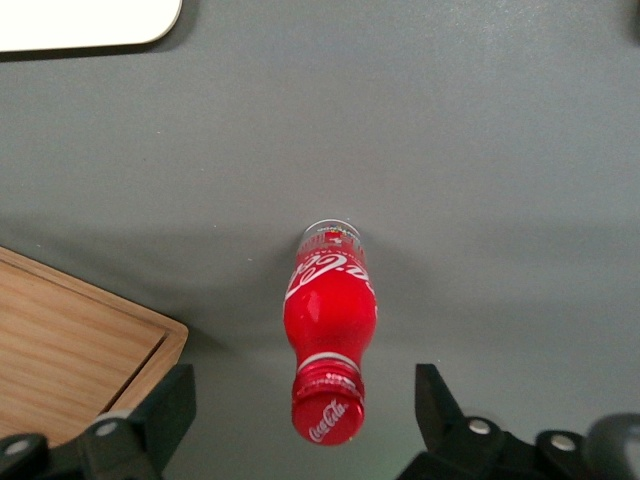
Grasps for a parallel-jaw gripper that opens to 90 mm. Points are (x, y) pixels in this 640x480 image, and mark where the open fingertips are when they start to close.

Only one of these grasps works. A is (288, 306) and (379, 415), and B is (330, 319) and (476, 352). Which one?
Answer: A

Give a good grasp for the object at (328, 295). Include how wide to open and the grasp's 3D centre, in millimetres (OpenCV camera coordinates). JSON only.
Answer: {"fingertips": [[273, 348], [385, 362]], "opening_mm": 48, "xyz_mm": [2, 49, 164]}

